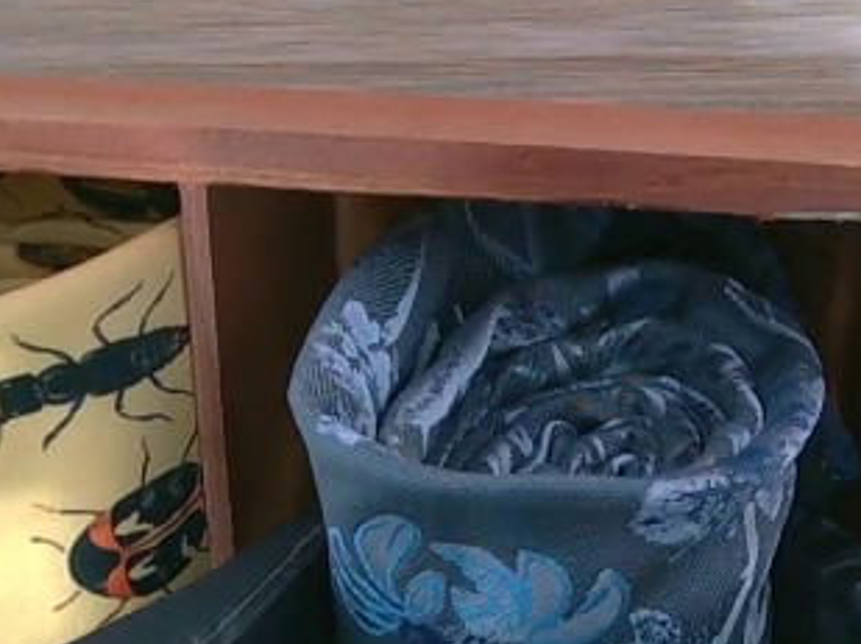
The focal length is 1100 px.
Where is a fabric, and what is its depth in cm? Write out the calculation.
Pixel: (555, 416)
Opposite edges: (335, 579), (768, 617)
Size in pixels = sqrt((768 - 335)^2 + (617 - 579)^2) = 435 px
True size ≈ 4.3 cm
Distance = focal length * true size / size in pixels = 1100 * 4.3 / 435 = 10.9 cm
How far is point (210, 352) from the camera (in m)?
0.128
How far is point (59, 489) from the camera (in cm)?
11.7
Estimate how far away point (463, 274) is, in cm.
12.8
